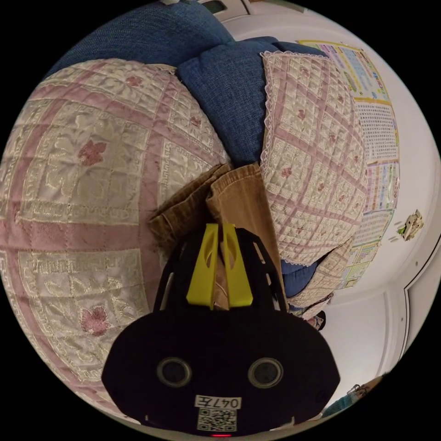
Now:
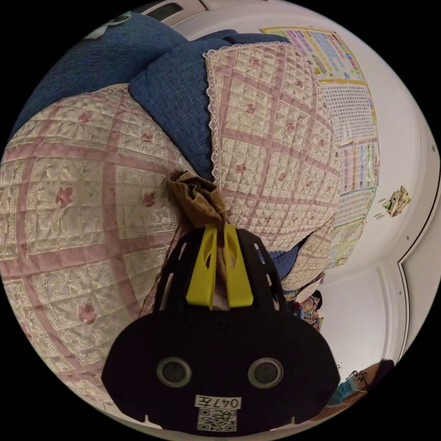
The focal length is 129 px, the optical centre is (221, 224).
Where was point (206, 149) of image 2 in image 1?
[255, 146]
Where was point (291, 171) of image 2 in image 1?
[328, 182]
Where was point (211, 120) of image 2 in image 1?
[266, 117]
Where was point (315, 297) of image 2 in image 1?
[319, 318]
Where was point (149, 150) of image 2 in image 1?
[197, 135]
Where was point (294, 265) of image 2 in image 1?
[310, 281]
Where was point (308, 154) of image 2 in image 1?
[344, 168]
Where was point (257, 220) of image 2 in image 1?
[289, 229]
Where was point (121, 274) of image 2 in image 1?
[153, 272]
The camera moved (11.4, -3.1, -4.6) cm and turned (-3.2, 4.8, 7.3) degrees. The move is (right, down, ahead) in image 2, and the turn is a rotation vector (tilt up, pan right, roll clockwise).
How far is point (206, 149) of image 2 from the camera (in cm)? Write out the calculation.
Match in image 1: (255, 146)
Lens distortion: too large to triangulate
Depth ≈ 45.9 cm
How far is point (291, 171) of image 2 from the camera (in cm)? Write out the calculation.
Match in image 1: (328, 182)
Lens distortion: too large to triangulate
Depth ≈ 58.7 cm
